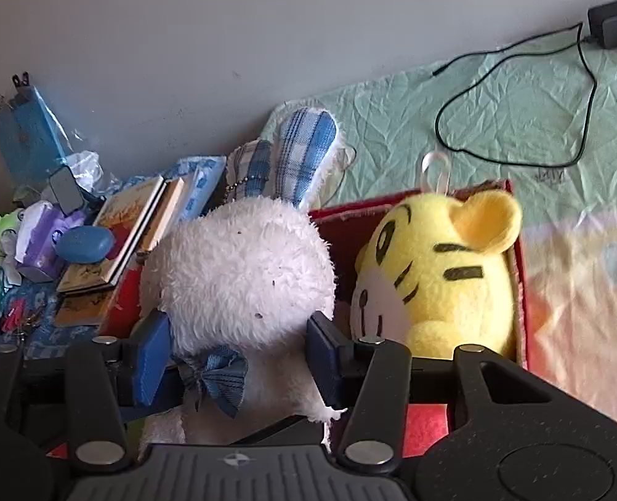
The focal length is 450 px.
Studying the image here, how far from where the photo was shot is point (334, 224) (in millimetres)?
278

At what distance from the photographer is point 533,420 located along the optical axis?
2.57 inches

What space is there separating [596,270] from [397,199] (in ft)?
0.571

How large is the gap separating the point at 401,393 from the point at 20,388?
71mm

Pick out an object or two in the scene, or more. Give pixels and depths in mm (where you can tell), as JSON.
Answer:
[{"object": "pale printed sheet", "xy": [607, 300], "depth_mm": 276}, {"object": "yellow tiger plush", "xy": [433, 275], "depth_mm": 177}, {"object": "box", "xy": [518, 239]}]

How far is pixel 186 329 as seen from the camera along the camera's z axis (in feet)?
0.420

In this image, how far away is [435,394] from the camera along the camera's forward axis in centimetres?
9.3

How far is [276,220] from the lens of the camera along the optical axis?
139mm

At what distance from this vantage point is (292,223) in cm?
14.2

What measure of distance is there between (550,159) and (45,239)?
77.2 centimetres

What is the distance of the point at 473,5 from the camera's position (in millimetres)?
477

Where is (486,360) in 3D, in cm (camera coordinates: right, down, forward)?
(3.7, 2.3, 8.8)

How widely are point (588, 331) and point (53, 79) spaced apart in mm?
884

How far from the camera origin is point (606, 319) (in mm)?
270

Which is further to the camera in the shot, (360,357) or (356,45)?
(356,45)

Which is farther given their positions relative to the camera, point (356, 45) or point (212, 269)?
point (356, 45)

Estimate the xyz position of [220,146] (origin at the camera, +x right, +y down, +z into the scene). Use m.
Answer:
(-0.151, -0.179, 0.773)

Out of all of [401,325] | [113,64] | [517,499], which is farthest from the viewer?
[113,64]
